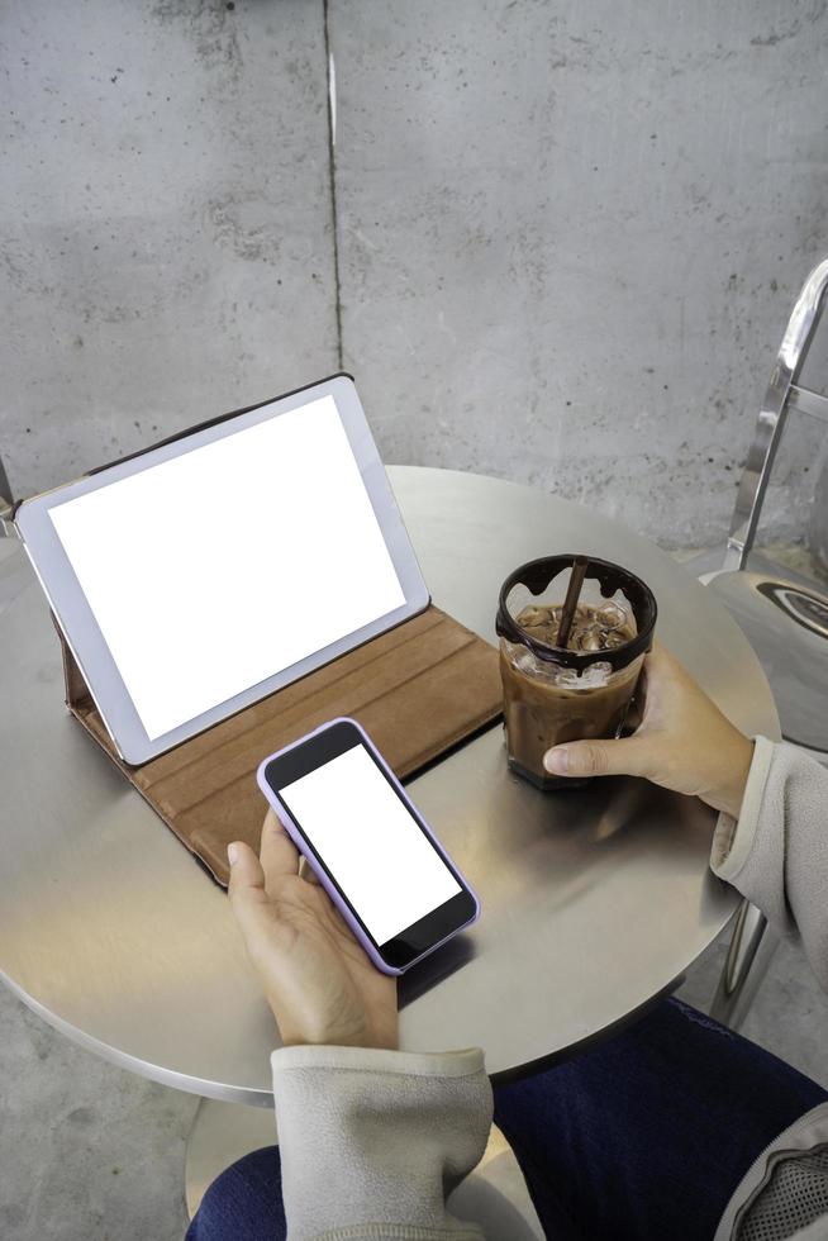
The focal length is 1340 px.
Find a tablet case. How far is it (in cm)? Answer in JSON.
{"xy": [360, 685], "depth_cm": 77.9}
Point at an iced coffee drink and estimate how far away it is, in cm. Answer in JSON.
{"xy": [571, 667], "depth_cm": 67.3}
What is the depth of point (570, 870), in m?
0.701
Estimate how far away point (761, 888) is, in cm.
68.2
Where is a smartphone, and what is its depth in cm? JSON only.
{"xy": [367, 845], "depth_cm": 66.9}
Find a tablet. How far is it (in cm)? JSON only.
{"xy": [224, 565], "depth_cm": 74.5}
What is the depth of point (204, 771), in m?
0.728
